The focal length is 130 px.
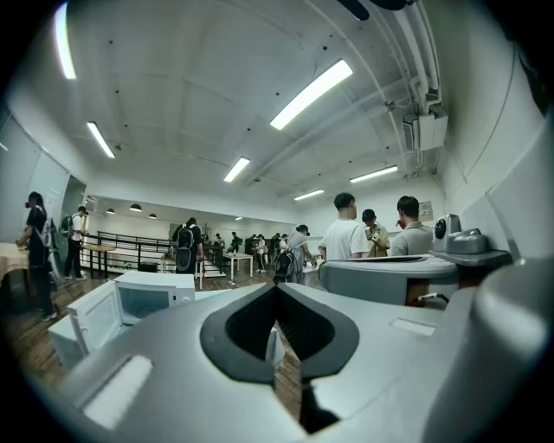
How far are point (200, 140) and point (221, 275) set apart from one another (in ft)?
13.123

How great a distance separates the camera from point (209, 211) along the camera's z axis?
157.13 inches

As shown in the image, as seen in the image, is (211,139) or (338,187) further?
(338,187)

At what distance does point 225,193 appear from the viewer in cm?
438.1

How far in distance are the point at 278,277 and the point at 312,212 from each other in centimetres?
410.0

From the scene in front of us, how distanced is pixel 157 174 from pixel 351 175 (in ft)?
19.687

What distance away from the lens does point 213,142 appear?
280.7 centimetres

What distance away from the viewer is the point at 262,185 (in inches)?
197.61

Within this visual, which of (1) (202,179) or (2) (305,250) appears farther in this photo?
(1) (202,179)

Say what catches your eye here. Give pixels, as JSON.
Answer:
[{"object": "open microwave", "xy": [143, 298]}]

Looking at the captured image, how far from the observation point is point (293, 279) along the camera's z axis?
1.965 m

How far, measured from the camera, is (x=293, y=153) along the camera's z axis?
2.932 m

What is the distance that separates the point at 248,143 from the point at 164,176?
275.7 centimetres

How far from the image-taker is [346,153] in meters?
2.869

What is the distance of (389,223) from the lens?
10.859 ft

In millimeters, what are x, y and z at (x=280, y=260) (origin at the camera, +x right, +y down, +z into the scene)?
(64, 685, 2059)

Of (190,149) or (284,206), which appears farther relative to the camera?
(284,206)

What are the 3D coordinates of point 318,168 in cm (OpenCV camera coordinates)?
(126.9, -147.5, 362.4)
